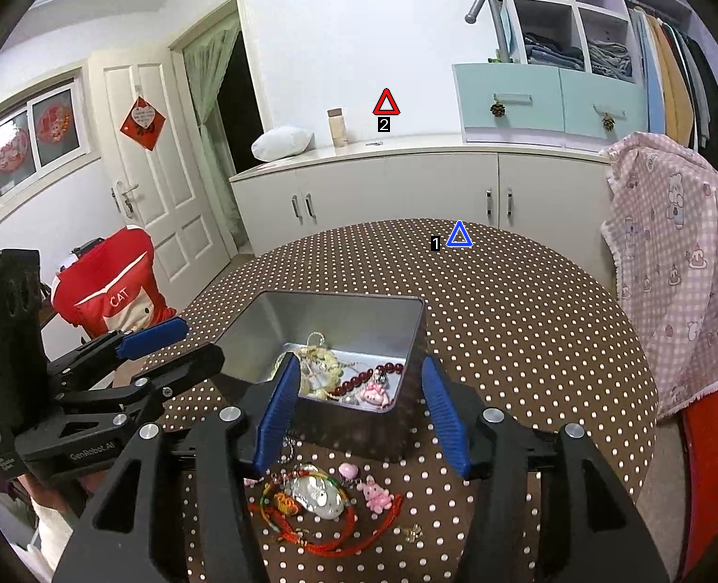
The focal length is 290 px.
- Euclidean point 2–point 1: 111.2 cm
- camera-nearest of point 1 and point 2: point 1
